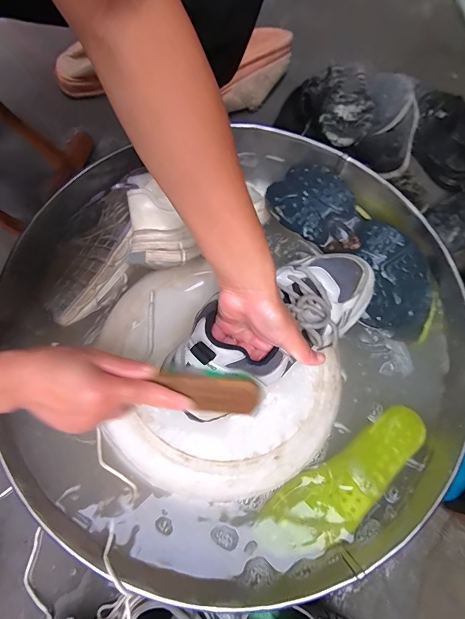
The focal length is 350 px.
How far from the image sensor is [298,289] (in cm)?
41.4

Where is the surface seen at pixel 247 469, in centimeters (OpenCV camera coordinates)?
(1.6, 18.1, 37.3)

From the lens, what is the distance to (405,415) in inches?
17.22

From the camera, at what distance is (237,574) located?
0.36 meters

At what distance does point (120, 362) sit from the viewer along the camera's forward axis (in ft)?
1.06

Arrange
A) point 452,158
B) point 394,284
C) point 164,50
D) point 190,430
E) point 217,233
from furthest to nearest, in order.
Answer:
point 452,158
point 394,284
point 190,430
point 217,233
point 164,50

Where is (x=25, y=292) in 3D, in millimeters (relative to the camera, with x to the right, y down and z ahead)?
(-278, -20, 463)

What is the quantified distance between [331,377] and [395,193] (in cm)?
27.2

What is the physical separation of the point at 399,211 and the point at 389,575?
0.54 metres

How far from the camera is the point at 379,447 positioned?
422 millimetres

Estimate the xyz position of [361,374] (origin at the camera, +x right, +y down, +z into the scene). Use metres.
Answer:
(0.166, 0.087, 0.451)

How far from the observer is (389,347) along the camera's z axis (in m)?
0.46

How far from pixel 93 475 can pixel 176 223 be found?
12.62 inches

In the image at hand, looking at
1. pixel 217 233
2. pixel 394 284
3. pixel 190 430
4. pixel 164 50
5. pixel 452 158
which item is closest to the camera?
pixel 164 50

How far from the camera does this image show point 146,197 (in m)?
0.42

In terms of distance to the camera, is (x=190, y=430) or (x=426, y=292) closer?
(x=190, y=430)

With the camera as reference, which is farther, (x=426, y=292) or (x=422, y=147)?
(x=422, y=147)

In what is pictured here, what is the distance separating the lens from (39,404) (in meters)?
0.30

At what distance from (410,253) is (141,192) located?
0.35 metres

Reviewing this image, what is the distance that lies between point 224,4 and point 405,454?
0.54m

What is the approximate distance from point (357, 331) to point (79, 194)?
447mm

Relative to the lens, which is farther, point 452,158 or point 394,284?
point 452,158

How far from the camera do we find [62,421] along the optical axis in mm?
305
